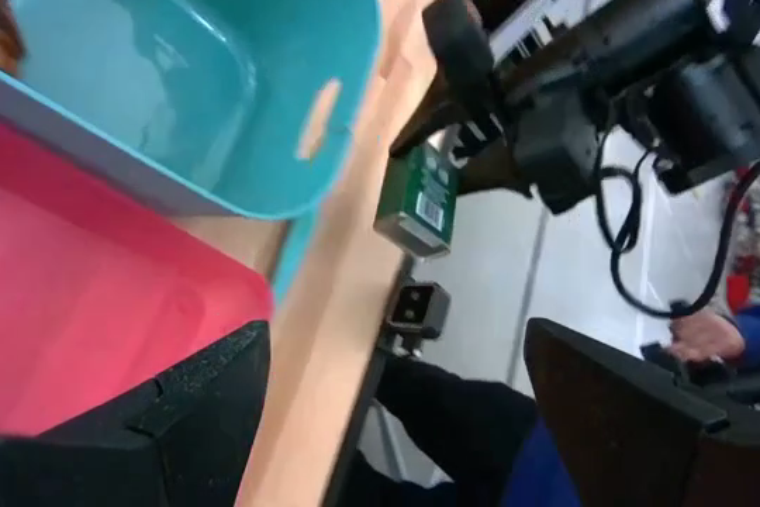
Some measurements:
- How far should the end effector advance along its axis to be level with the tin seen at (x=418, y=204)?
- roughly 21.9 centimeters
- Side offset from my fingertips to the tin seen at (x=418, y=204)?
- right 3.1 centimeters
